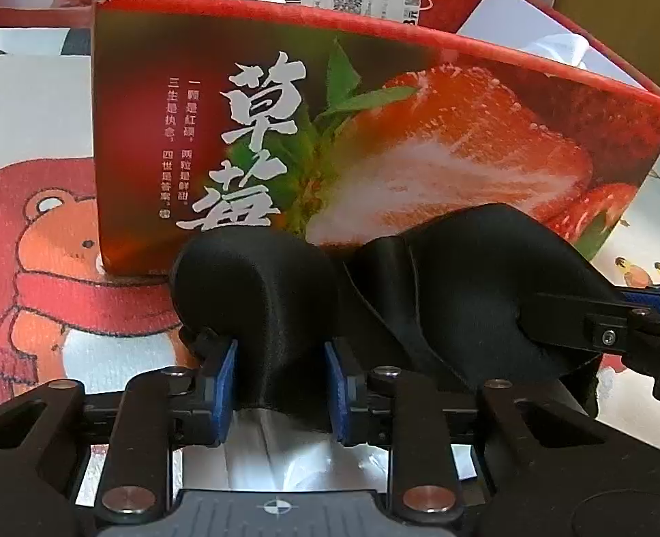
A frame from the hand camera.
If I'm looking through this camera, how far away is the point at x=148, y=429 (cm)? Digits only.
7.8

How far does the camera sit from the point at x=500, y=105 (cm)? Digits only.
20.1

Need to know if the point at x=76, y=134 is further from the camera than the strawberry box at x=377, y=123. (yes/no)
Yes

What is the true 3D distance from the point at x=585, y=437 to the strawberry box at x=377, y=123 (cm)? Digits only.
14.8

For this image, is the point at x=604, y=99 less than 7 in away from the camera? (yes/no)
No

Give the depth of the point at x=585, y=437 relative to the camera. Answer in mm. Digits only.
77

